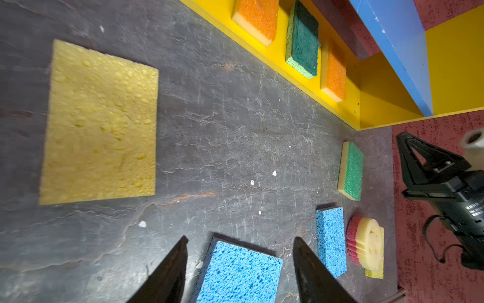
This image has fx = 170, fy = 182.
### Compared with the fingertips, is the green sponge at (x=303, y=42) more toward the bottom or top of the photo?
top

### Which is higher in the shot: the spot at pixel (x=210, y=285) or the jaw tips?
the jaw tips

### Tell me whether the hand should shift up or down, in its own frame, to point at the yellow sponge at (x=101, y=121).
up

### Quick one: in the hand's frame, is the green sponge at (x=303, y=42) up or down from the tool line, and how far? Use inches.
up by 4.4 in

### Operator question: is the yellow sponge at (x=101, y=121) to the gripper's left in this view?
yep

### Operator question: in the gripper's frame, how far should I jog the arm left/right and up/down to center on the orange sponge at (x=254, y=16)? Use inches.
right by 0.9 in, up by 5.4 in

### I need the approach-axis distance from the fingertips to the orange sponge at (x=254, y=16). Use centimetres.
roughly 23.2 cm

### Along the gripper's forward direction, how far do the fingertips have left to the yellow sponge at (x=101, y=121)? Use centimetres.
roughly 8.1 cm

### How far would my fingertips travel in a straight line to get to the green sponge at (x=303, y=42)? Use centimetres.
roughly 33.4 cm

